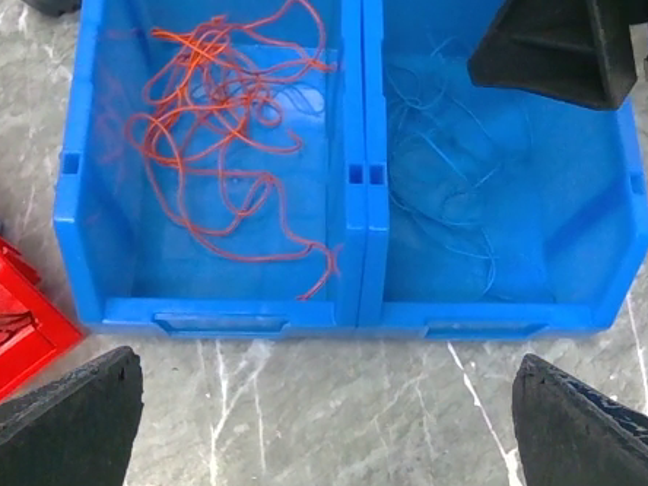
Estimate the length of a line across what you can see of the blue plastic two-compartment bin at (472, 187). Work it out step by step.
Actual size: about 30.0 cm
Edge pixels: (66, 137), (635, 137)
Size in pixels = 635 - 66 = 569 px
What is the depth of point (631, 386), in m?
0.424
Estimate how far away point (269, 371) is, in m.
0.400
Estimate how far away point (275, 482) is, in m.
0.382
